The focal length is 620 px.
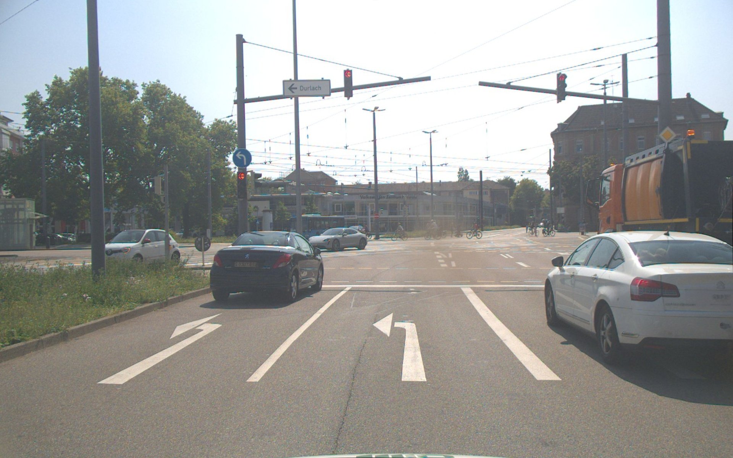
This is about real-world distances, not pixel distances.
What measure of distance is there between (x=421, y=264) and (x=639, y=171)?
1302 cm

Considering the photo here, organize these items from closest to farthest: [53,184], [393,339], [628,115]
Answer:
[393,339] → [628,115] → [53,184]

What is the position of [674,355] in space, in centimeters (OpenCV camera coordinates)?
(346, 143, 707)

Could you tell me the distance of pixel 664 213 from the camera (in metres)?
12.1

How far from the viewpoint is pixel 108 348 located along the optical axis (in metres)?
7.78

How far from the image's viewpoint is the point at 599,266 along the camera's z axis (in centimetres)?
776

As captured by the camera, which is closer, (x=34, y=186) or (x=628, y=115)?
(x=628, y=115)

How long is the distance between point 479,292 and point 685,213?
4.80 m

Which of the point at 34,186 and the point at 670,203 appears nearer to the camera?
the point at 670,203

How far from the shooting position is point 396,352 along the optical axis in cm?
754

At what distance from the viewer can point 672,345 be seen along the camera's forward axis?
6.20 m

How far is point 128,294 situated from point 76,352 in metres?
3.64

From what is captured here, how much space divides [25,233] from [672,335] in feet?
189

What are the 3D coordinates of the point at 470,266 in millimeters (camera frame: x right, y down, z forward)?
(3865, 1557, 24213)

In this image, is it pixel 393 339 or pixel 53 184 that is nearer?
pixel 393 339

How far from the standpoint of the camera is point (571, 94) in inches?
792

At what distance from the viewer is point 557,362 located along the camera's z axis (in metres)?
7.00

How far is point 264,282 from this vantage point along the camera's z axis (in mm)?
12039

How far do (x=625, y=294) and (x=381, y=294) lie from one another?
8.14 m

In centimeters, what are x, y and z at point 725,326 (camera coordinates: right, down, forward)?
(349, 95, 610)

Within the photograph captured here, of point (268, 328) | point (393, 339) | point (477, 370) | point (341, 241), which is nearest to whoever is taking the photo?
point (477, 370)

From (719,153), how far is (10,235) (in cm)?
5582

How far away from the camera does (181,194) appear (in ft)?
256
